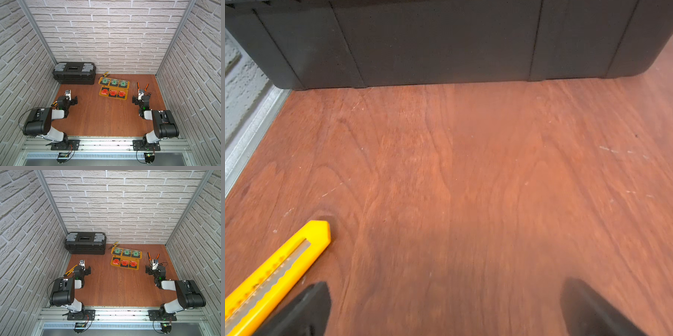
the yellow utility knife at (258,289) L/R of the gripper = left
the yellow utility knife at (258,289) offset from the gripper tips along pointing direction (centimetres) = 4.8
